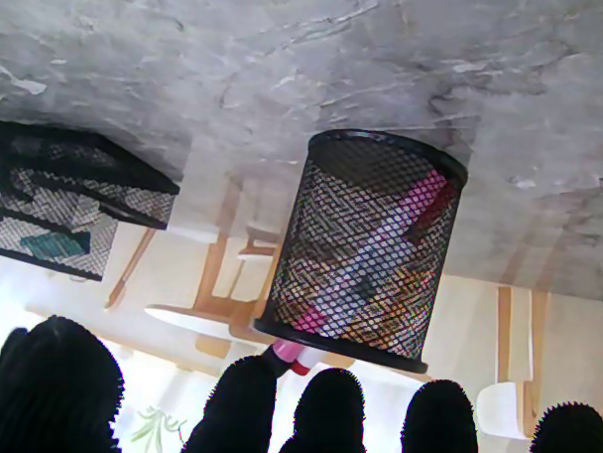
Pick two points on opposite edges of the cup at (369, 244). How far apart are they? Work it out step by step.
Physical span ≈ 7.8 cm
Edges: (289, 225), (443, 263)
Span in the image = √((443 - 289)² + (263 - 225)²) = 159 px
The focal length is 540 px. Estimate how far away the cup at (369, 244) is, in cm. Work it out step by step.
Depth = focal length × physical span / span in the image = 540 × 7.8 / 159 = 26.5 cm
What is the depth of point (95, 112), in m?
0.323
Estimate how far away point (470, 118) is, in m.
0.204
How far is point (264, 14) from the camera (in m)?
0.172
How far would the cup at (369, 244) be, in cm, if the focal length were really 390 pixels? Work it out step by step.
Depth = focal length × physical span / span in the image = 390 × 7.8 / 159 = 19.1 cm
